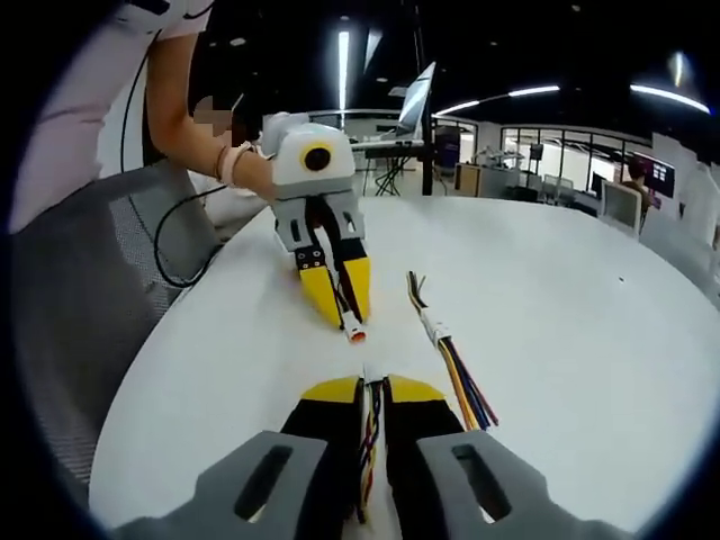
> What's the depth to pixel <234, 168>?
It's 24.0 cm away.
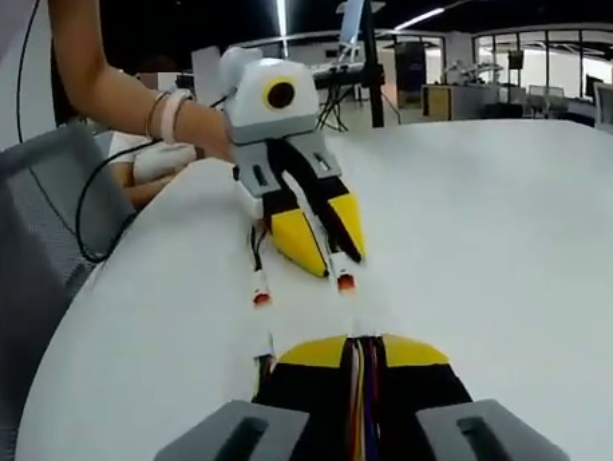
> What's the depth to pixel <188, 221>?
It's 30.1 cm away.
